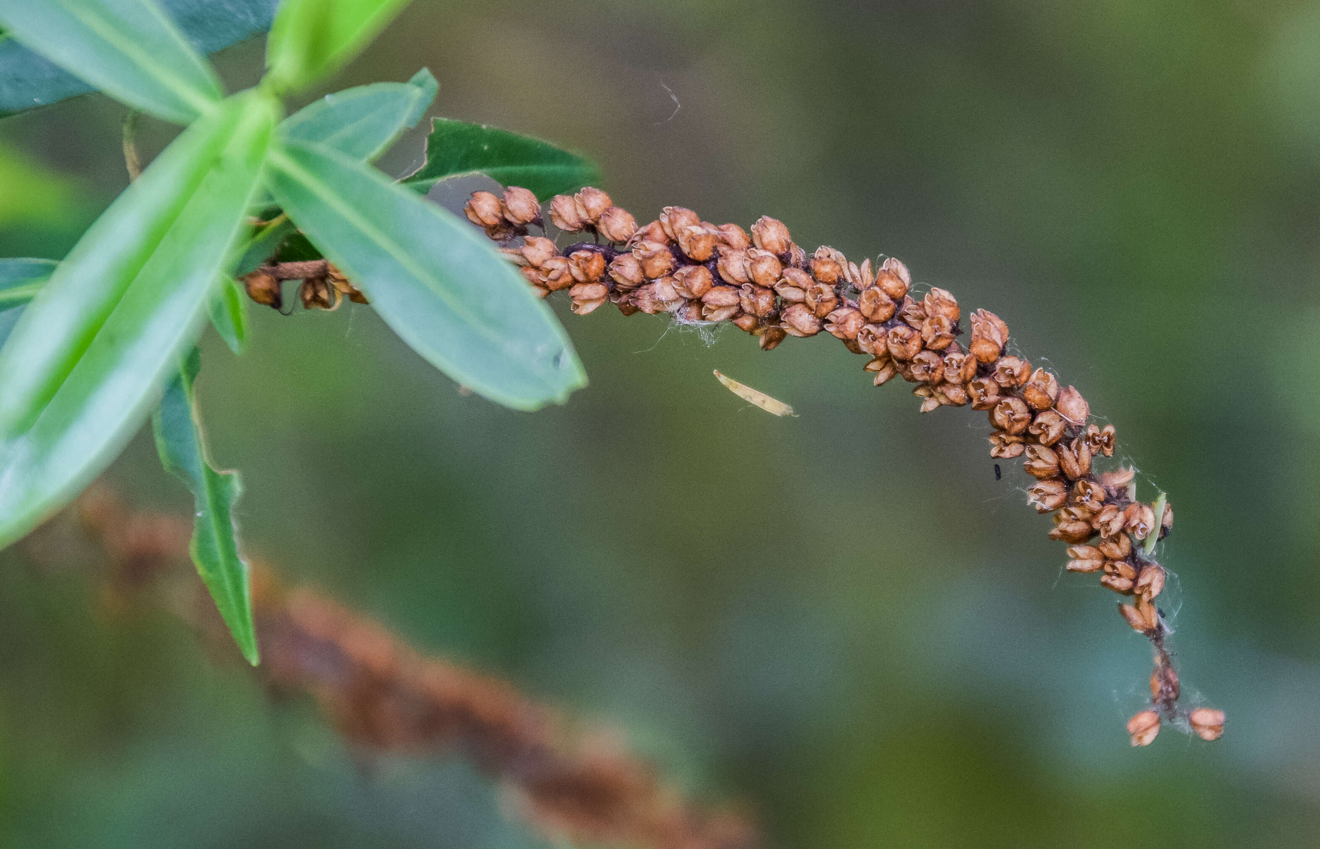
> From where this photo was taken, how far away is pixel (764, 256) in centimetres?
10.4 centimetres.
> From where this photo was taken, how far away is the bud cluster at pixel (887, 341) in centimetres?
10.6 centimetres.
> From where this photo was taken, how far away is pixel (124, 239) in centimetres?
7.6 centimetres.
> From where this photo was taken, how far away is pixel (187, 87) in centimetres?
8.0 centimetres.
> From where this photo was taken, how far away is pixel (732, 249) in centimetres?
10.5 centimetres.
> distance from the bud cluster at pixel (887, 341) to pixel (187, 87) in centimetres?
6.8 centimetres.
